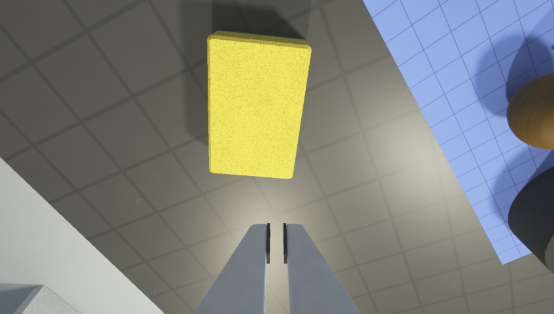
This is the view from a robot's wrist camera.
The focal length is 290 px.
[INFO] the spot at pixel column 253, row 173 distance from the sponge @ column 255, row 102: 59 millimeters
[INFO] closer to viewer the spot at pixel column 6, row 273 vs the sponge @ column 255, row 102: the sponge @ column 255, row 102
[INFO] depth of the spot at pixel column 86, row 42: 218 millimeters
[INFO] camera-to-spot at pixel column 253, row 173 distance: 234 millimeters
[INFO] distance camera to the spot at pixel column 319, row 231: 311 millimeters
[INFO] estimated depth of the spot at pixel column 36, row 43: 218 millimeters
